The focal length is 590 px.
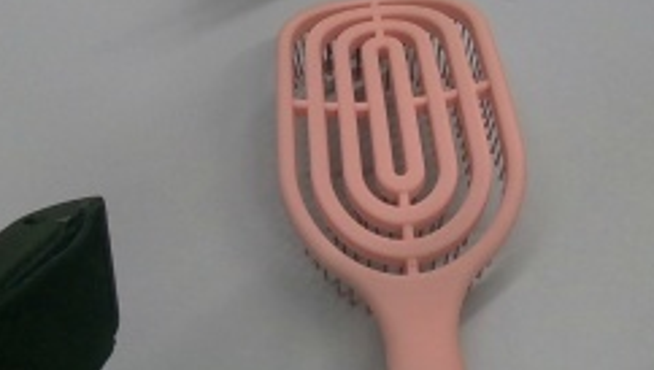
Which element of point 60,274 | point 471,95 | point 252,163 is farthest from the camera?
point 252,163

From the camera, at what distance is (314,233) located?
0.164 metres

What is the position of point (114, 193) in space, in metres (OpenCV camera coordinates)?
(-0.073, 0.003, 0.204)

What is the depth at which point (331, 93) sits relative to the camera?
0.190 metres

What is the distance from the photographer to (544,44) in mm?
249

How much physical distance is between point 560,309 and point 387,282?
0.064 m

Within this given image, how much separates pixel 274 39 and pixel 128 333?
0.131 meters

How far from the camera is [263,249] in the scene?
195 millimetres

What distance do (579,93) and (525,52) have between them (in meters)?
0.028

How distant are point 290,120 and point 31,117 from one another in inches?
4.25

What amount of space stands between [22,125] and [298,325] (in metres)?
0.128

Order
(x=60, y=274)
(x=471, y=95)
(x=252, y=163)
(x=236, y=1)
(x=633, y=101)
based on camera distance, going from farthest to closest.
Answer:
1. (x=236, y=1)
2. (x=633, y=101)
3. (x=252, y=163)
4. (x=471, y=95)
5. (x=60, y=274)

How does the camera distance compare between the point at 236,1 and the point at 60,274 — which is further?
the point at 236,1

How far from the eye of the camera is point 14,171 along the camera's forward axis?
8.16 inches

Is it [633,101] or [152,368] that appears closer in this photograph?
[152,368]

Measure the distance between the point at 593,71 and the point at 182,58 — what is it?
17.0 cm

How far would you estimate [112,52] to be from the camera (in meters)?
0.238

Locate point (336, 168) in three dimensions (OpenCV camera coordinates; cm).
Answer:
(0.3, -0.5, 18.2)

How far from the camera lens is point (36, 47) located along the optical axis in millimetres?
239

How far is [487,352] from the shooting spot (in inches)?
7.04

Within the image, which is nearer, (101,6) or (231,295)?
(231,295)

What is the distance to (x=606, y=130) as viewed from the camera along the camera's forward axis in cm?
22.5

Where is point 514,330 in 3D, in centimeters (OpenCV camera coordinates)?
(5.9, 4.6, 18.3)
